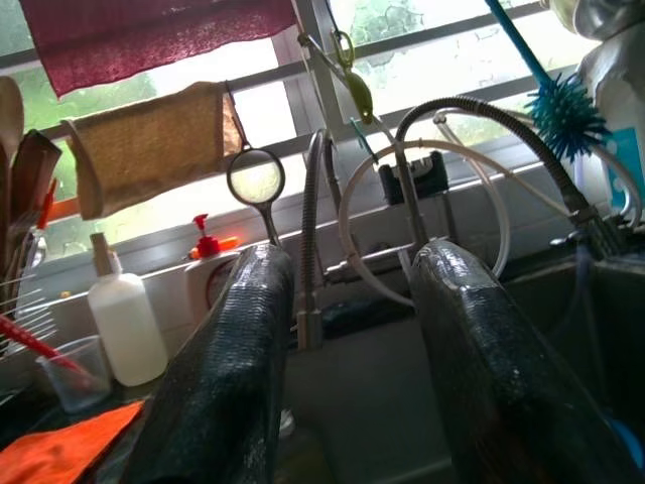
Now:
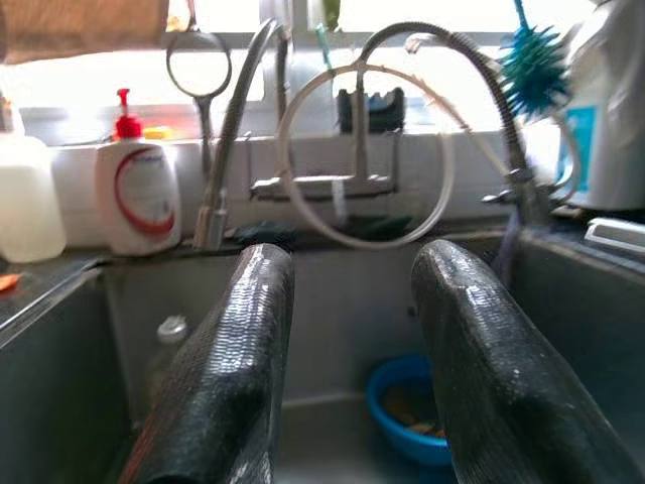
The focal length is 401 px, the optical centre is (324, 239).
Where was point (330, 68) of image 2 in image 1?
[372, 153]
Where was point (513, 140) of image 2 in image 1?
[567, 184]
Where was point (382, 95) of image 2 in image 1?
[422, 162]
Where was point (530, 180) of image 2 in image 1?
[595, 217]
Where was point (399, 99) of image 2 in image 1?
[439, 161]
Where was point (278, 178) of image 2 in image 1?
[346, 261]
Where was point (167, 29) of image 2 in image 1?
[225, 155]
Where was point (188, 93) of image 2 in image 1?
[251, 203]
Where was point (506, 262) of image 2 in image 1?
[586, 293]
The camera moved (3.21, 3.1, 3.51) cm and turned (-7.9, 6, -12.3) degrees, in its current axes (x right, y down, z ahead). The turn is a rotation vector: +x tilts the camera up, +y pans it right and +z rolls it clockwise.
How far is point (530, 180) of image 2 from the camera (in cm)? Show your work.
Same point in image 1: (595, 217)
Lens distortion: small
Without the rotation = (595, 217) rotated by (7.9, -6, 12.3) degrees = (544, 216)
Parallax in y = 216 - 180 = 36 px
Pixels from centre = 216 - 239 = -23 px
Depth = (focal length * move down - pixels from centre * move ahead) / parallax = (401 * 3.1 - (-23) * 3.51) / 36 = (1243.1 - (-80.73)) / 36 = 1323.83 / 36 = 36.8 cm
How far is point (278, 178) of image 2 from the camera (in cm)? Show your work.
Same point in image 1: (346, 261)
Lens distortion: small
Without the rotation = (346, 261) rotated by (7.9, -6, 12.3) degrees = (305, 206)
Parallax in y = 206 - 178 = 28 px
Pixels from centre = 206 - 239 = -33 px
Depth = (focal length * move down - pixels from centre * move ahead) / parallax = (401 * 3.1 - (-33) * 3.51) / 28 = (1243.1 - (-115.83)) / 28 = 1358.93 / 28 = 48.5 cm
